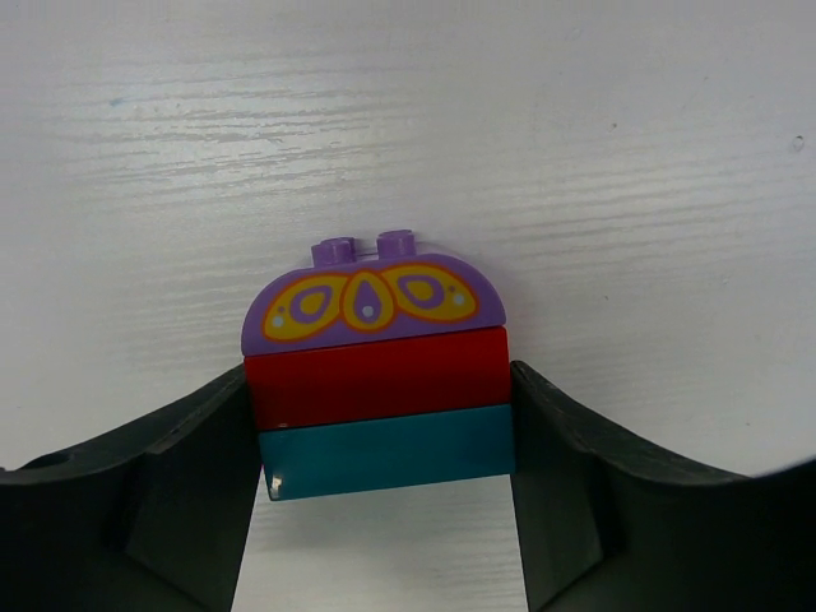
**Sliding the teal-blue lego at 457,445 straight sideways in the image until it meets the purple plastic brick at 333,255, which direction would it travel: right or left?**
left

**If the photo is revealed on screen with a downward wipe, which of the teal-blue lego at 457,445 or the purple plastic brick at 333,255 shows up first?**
the purple plastic brick

